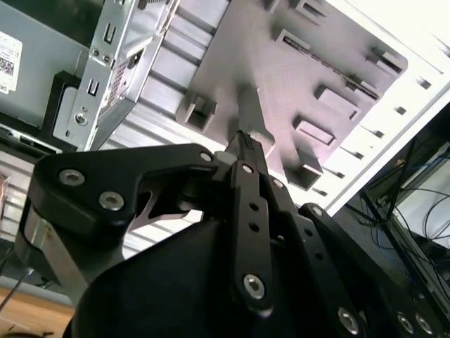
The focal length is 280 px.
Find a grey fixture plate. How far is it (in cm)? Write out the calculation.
Position in the image: (244, 55)
Edge pixels: (212, 42), (362, 117)
Size in pixels = √((362 − 212)² + (117 − 42)²) = 168 px
Real size ≈ 21.5 cm
Depth = focal length × real size / size in pixels = 280 × 21.5 / 168 = 35.8 cm
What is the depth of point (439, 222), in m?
1.409
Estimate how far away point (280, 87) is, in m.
0.345
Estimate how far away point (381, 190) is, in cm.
139.1
